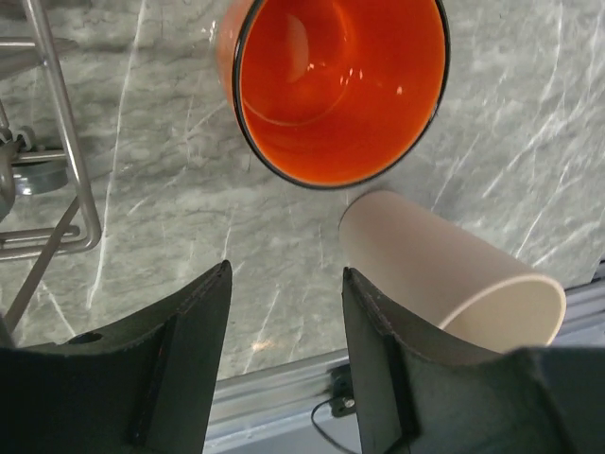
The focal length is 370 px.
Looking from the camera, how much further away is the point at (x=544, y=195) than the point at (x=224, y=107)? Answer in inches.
Roughly 4.6 inches.
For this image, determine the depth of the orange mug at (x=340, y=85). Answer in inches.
Close to 8.5 inches.
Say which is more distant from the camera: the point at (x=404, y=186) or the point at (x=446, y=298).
The point at (x=404, y=186) is further.
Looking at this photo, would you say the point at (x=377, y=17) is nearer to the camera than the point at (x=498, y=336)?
Yep
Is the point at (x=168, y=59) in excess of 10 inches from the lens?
Nope
